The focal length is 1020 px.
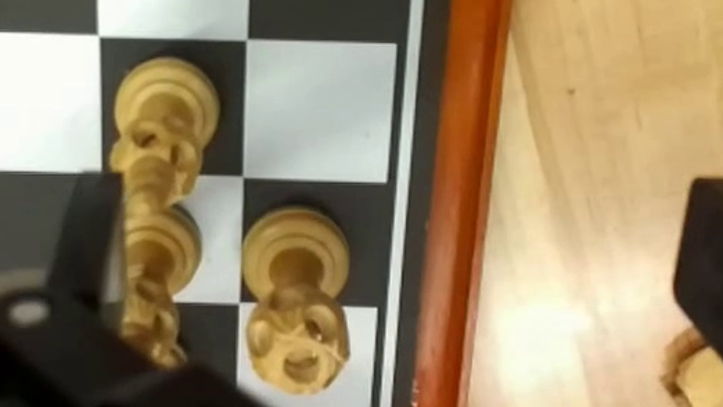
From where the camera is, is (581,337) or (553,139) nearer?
(553,139)

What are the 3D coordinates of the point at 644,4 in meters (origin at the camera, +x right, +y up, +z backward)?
(0.079, 0.056, -0.295)

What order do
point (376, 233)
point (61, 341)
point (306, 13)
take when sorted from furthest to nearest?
1. point (376, 233)
2. point (306, 13)
3. point (61, 341)

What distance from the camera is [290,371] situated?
24.4 centimetres

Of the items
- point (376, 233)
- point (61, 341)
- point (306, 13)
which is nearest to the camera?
point (61, 341)

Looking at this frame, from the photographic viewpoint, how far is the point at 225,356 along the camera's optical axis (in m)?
0.302

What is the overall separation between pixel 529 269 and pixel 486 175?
0.044 meters

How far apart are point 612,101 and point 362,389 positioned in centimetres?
11.2

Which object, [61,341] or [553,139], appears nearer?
[61,341]

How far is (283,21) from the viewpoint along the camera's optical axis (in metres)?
0.264

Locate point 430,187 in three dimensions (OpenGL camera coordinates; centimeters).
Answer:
(1.8, 0.5, -28.7)

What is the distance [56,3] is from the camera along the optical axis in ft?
0.837

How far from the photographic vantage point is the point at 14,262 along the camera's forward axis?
0.284 meters

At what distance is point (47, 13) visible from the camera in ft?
0.839

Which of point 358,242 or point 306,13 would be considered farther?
point 358,242

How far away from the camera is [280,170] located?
0.280 m

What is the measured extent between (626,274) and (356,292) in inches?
3.46

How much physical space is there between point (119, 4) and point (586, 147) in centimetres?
14.3

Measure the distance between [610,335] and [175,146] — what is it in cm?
17.2

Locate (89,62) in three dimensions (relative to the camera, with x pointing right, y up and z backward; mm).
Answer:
(-72, 37, -263)

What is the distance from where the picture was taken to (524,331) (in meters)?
0.334

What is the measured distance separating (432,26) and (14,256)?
0.438 feet

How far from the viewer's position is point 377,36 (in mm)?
268
